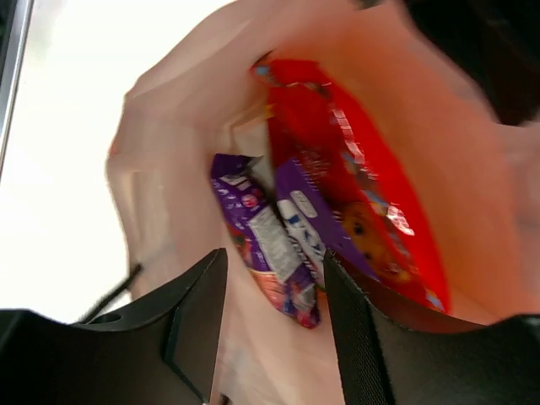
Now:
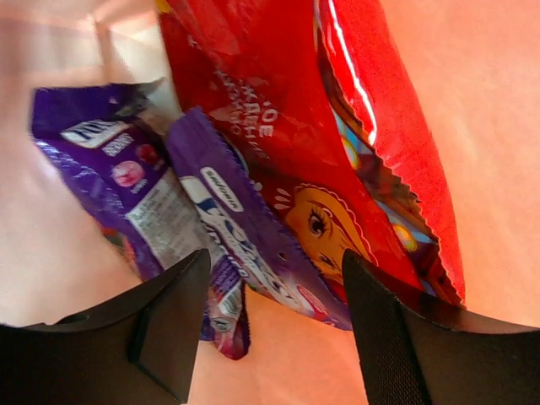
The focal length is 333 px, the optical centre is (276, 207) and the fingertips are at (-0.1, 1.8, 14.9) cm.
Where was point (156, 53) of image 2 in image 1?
[260, 141]
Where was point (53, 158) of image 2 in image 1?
[217, 189]
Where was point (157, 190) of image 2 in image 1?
[264, 212]
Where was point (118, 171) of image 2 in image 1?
[245, 198]
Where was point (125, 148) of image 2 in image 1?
[248, 187]
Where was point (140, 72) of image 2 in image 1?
[249, 152]
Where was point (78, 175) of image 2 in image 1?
[226, 199]
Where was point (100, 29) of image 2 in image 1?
[233, 127]
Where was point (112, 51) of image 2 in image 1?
[235, 140]
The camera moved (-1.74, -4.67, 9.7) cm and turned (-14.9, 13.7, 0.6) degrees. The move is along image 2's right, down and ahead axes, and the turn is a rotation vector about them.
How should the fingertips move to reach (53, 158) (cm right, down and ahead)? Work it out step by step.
Match in image 1: (217, 189)
Lens distortion: small
Corrected for the turn = (217, 189) rotated by (14.9, -13.7, -0.6) degrees = (123, 94)
Parallax in x = 123 - 53 = 70 px
Pixels from centre = 123 - 276 = -153 px
Depth = (focal length · move right - pixels from centre · move ahead) / parallax = (333 · (-1.74) - (-153) · 9.7) / 70 = (-579.42 - (-1484.1)) / 70 = 904.68 / 70 = 12.9 cm
Right of the camera ≈ -8.8 cm
Down from the camera ≈ -1.9 cm
From the fingertips = (right, down, depth) - fingertips = (-8.8, -1.9, 12.9) - (-0.1, 1.8, 14.9) = (-8.7, -3.7, -2.0) cm
Between the fingers? no
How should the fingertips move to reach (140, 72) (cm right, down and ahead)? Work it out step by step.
Match in image 1: (249, 152)
Lens distortion: too large to triangulate
Estimated depth ≈ 23.4 cm
Right of the camera ≈ -9.7 cm
Down from the camera ≈ -9.6 cm
From the fingertips = (right, down, depth) - fingertips = (-9.7, -9.6, 23.4) - (-0.1, 1.8, 14.9) = (-9.6, -11.4, 8.5) cm
Between the fingers? no
